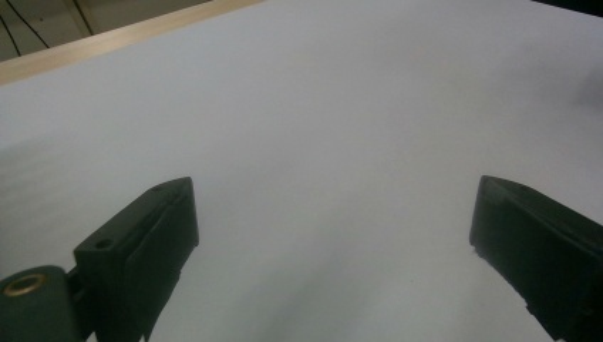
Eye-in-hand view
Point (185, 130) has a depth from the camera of 24.8 cm.
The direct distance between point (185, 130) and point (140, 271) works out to 20.0 cm.
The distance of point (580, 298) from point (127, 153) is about 25.5 cm.
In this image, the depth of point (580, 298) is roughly 6.1 cm.
